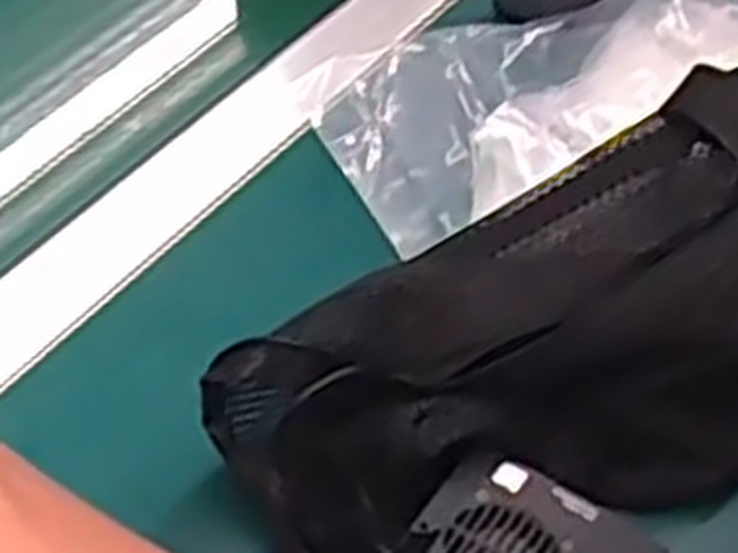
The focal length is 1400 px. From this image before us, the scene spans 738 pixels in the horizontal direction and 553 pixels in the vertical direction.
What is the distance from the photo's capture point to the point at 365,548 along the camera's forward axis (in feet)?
1.632

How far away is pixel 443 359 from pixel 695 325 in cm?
9.7

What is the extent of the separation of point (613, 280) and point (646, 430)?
0.058 meters

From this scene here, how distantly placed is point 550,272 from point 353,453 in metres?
0.100

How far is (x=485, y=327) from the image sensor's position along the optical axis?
0.515 m

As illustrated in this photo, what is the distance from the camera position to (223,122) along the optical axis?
0.662m

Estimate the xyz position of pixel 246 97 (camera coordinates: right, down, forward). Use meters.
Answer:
(-0.059, -0.087, 0.672)

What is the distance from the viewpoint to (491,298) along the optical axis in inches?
20.59

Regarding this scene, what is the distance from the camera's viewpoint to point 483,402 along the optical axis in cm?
50.9

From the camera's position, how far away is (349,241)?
0.615 m

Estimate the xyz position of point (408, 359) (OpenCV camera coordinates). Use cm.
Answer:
(1.4, 2.9, 51.1)

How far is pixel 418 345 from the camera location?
0.515 m

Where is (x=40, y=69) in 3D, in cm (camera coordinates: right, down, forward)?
(-15.8, -10.0, 65.7)

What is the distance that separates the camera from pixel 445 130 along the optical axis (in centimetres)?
65.0

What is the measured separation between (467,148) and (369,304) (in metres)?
0.136

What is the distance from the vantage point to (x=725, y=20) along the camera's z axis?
0.672 m

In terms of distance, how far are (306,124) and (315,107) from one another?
11mm

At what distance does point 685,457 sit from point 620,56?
0.204m
